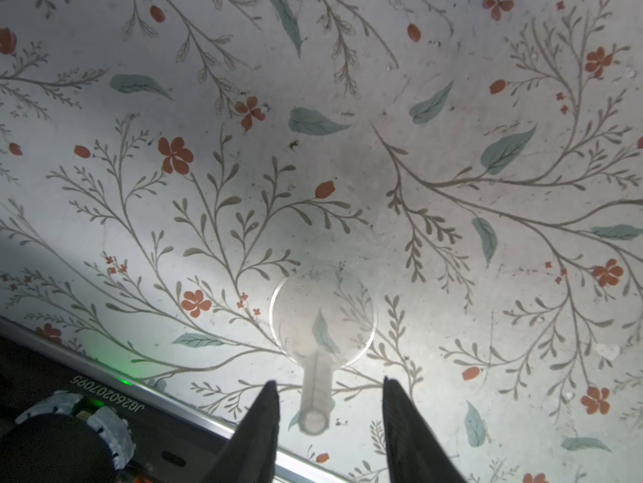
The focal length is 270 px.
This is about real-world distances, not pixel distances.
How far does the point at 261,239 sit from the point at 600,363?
0.210m

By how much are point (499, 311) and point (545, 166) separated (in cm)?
7.8

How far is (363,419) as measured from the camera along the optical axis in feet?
0.547

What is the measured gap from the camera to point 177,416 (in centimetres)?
17.3

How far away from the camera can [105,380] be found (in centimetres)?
17.1

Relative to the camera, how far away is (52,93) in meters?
0.147

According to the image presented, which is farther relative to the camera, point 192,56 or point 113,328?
point 113,328

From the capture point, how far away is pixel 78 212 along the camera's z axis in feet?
0.512

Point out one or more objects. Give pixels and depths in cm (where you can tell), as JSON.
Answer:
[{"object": "small clear glassware", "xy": [322, 326]}, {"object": "table", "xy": [486, 167], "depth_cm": 14.1}]

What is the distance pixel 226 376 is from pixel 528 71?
22.9 cm

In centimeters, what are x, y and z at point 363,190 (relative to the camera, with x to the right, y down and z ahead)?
(2.3, -2.6, 14.6)

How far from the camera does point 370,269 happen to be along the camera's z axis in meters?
0.153

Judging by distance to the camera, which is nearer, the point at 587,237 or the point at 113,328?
the point at 587,237

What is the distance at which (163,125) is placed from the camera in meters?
0.147

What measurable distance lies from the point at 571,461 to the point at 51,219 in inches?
13.34

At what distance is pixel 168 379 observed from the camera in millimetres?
169

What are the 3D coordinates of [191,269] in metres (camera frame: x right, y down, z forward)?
(-0.074, 0.015, 0.158)
